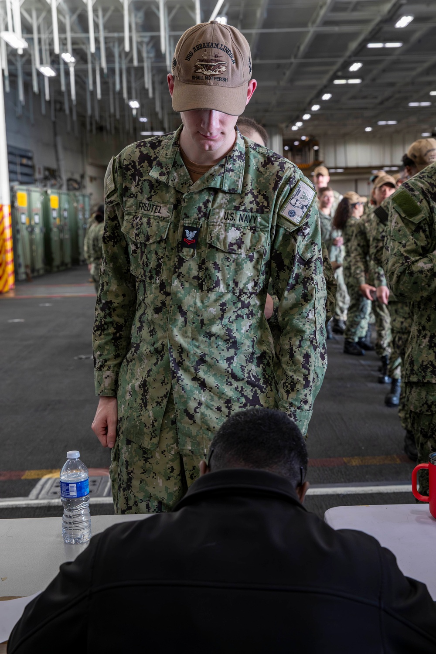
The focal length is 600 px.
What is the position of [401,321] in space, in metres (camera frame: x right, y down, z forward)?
(1.22, -0.03, 3.96)

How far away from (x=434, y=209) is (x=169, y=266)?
1.10 m

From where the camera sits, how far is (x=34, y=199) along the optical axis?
15766 millimetres

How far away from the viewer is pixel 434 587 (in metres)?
1.14

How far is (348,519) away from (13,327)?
7.78 meters

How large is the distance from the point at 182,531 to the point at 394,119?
25122mm

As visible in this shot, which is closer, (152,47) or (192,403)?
(192,403)

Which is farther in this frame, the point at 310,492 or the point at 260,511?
the point at 310,492

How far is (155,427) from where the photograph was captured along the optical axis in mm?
1532

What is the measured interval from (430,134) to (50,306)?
22063 millimetres

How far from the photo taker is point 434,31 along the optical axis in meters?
12.4

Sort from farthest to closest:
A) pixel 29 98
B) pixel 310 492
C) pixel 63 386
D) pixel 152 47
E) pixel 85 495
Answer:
pixel 29 98 > pixel 152 47 > pixel 63 386 > pixel 310 492 > pixel 85 495

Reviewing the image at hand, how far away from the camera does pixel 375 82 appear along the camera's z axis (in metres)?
16.9

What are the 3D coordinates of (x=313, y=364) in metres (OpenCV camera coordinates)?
(0.25, 0.10, 1.57)

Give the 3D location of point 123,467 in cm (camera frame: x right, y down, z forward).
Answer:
(-25, 38, 160)

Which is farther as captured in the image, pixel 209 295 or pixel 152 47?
pixel 152 47

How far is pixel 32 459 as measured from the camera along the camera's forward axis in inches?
149

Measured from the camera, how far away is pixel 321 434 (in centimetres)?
414

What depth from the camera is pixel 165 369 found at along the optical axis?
4.97ft

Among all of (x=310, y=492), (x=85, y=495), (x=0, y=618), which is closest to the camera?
(x=0, y=618)

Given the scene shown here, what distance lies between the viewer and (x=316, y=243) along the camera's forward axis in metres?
1.55

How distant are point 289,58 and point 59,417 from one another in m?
12.7

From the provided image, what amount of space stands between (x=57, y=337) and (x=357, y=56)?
33.7ft
